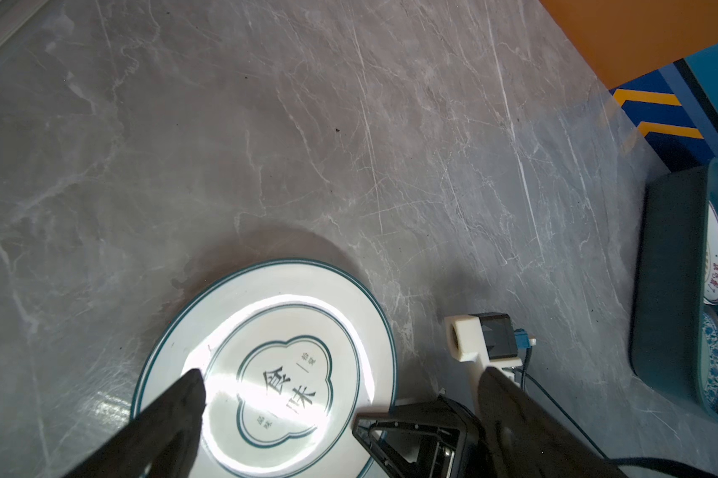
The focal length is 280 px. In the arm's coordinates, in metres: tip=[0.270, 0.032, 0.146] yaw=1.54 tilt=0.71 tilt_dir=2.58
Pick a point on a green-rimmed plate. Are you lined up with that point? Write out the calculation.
Green-rimmed plate: at (284, 336)
Where the gripper would land if lowered straight down: (271, 319)
Gap right in the image ≈ 0.010 m
Gap up in the image ≈ -0.013 m
Image right, in the arm's axes = (cos(yaw), sin(yaw)) = (cos(1.54), sin(1.54)) = (0.031, 1.000)
Image up, in the arm's axes = (-sin(yaw), cos(yaw)) = (-1.000, 0.031)
Move = gap right × image right + gap up × image up = 0.010 × (0.031, 1.000) + (-0.013) × (-1.000, 0.031) = (0.013, 0.010) m
New position = tip + move = (0.270, 0.032) + (0.013, 0.010) = (0.283, 0.042) m
Distance to move = √(0.013² + 0.010²) = 0.016 m
Lined up (within 0.02 m)? 0.016 < 0.02, so yes
